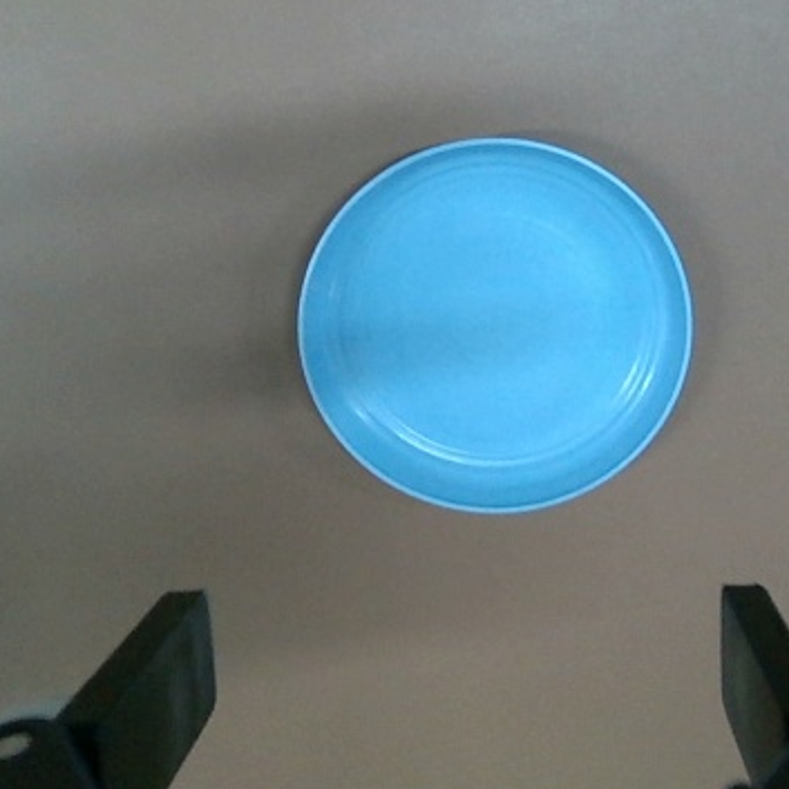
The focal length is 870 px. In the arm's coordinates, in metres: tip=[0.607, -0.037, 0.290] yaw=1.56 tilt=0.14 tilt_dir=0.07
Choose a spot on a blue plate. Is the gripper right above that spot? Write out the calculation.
Blue plate: pixel (499, 325)
Going straight down, the gripper lands at: (492, 258)
Gap right in the picture ≈ 0.002 m
Gap up in the picture ≈ -0.036 m
Picture right, in the arm's axes = (cos(yaw), sin(yaw)) = (cos(1.56), sin(1.56)) = (0.011, 1.000)
Picture up, in the arm's axes = (-sin(yaw), cos(yaw)) = (-1.000, 0.011)
Move = gap right × picture right + gap up × picture up = 0.002 × (0.011, 1.000) + (-0.036) × (-1.000, 0.011) = (0.036, 0.002) m
Target = tip + move = (0.607, -0.037) + (0.036, 0.002) = (0.643, -0.035) m
Length of the move = √(0.036² + 0.002²) = 0.036 m
Lined up (within 0.02 m)? 0.036 ≥ 0.02, so no
